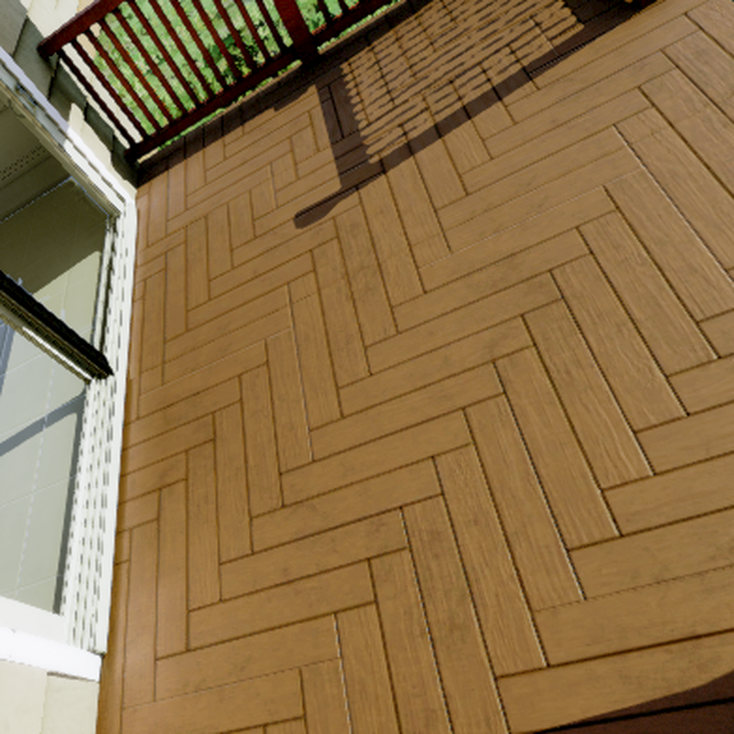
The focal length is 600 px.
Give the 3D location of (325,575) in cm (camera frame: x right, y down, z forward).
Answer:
(-14, 70, 193)

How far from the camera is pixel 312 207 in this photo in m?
3.10

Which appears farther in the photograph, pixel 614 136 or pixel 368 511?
pixel 614 136

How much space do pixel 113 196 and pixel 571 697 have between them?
357 centimetres

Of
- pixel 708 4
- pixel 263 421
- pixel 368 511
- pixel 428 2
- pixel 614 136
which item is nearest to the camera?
pixel 368 511

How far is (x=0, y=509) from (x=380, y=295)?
2.14 m

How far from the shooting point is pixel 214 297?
9.89ft

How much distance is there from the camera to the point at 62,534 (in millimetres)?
2489

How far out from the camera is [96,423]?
273 cm

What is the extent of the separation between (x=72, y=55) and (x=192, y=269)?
1.89 m

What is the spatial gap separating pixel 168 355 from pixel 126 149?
6.58ft

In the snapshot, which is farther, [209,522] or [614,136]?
[614,136]

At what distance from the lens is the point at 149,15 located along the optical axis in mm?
6777

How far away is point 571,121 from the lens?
2718 mm

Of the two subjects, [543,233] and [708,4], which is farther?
[708,4]

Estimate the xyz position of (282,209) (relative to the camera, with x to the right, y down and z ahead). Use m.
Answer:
(-0.46, -0.80, 3.20)

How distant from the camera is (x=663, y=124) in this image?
2510 mm

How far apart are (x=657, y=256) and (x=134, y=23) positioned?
23.0ft

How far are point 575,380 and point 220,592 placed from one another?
1.40 m

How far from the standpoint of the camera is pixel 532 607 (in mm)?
1663

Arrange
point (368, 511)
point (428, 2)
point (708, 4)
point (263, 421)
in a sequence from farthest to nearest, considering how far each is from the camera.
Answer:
point (428, 2), point (708, 4), point (263, 421), point (368, 511)

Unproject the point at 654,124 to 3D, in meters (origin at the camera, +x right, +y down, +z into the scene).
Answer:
(1.03, -0.87, 2.53)

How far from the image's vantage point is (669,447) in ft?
5.90
